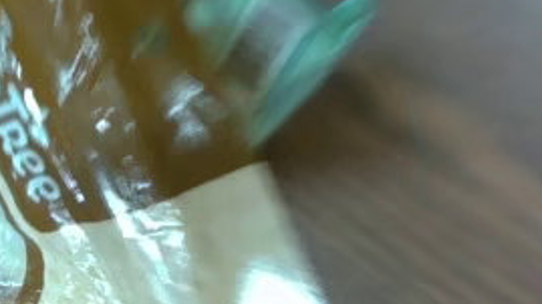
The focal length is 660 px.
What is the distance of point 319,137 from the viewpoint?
19.9 cm

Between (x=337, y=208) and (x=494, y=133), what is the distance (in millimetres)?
47

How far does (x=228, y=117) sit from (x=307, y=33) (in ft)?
0.144

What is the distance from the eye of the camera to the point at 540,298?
200 mm

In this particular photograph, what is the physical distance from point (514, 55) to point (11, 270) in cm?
14.8

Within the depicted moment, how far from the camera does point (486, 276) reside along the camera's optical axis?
20.1 centimetres

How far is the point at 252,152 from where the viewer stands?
144 mm

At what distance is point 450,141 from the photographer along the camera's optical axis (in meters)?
0.194

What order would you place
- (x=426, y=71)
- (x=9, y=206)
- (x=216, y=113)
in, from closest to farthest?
(x=216, y=113)
(x=9, y=206)
(x=426, y=71)

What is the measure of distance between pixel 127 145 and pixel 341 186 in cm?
8.0

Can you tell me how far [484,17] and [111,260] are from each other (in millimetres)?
115

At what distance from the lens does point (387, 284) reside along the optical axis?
207 mm

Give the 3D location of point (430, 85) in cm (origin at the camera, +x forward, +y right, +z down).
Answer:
(19.1, 4.2, -1.8)

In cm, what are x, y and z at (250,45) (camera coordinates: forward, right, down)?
(17.5, -0.6, -2.8)

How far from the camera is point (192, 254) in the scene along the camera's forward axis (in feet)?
0.489

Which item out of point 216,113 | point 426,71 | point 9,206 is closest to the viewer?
point 216,113

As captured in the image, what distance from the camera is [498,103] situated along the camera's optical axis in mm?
189

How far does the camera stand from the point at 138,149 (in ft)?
0.466

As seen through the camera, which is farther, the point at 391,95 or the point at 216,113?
the point at 391,95

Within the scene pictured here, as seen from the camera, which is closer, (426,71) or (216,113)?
(216,113)

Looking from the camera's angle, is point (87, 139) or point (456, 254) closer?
point (87, 139)

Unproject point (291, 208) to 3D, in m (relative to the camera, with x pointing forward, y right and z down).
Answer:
(0.206, 0.005, 0.017)

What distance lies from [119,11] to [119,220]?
4.8cm
